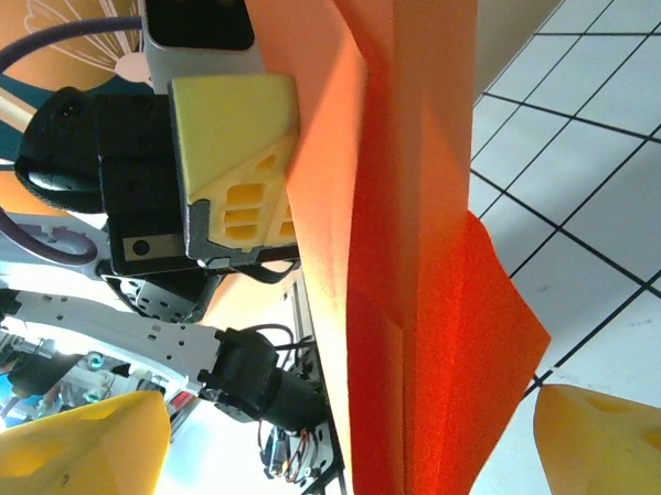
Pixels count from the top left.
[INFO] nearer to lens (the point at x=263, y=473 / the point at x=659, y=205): the point at x=659, y=205
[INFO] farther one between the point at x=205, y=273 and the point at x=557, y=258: the point at x=557, y=258
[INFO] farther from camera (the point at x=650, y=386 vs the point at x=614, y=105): the point at x=614, y=105
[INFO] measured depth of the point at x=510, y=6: 65.4 cm
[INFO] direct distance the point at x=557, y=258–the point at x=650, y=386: 13.0 cm
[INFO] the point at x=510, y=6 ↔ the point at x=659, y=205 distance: 47.7 cm
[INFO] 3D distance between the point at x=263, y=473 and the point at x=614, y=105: 57.6 cm
